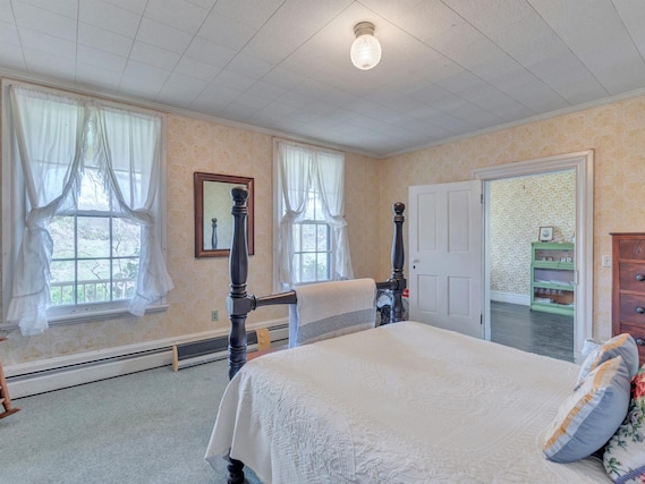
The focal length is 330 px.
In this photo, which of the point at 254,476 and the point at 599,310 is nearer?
the point at 254,476

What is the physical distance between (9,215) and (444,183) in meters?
4.31

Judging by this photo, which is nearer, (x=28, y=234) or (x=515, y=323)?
(x=28, y=234)

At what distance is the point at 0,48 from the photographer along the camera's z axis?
7.36 feet

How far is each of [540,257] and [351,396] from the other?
20.4 feet

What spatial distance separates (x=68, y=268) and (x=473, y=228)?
402 centimetres

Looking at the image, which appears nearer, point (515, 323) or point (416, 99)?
point (416, 99)

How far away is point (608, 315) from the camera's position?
9.58ft

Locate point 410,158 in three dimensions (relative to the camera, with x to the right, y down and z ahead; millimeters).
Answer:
(1266, -1196, 4631)

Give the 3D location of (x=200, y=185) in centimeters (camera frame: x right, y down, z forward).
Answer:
(-126, -59, 343)

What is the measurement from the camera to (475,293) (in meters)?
3.74

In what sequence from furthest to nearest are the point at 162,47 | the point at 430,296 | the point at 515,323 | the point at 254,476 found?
the point at 515,323
the point at 430,296
the point at 162,47
the point at 254,476

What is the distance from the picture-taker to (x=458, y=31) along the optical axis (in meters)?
1.96

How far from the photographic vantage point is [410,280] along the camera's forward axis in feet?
14.3

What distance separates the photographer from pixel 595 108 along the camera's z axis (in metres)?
2.97

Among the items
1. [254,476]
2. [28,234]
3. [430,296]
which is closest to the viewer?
[254,476]

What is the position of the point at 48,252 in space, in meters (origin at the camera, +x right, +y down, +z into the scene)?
(-2.19, 0.08, 2.69)

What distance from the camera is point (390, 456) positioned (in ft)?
2.96

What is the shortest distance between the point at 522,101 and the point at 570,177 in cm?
369

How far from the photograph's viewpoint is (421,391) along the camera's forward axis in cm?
125

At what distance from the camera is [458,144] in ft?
13.3

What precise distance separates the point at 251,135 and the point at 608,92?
3447 millimetres

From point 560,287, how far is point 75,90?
23.5ft
